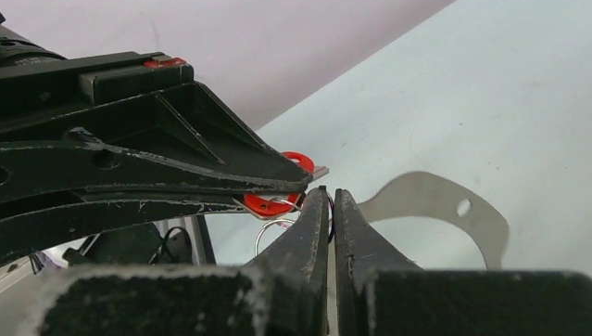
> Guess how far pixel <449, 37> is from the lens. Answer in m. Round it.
roughly 0.65 metres
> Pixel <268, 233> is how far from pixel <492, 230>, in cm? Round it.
roughly 29 centimetres
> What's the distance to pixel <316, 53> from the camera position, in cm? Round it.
roughly 77 centimetres
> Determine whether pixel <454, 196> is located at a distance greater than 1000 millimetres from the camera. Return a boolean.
false
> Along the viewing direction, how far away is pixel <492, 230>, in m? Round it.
roughly 0.40 metres
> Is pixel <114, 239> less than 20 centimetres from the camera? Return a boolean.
false
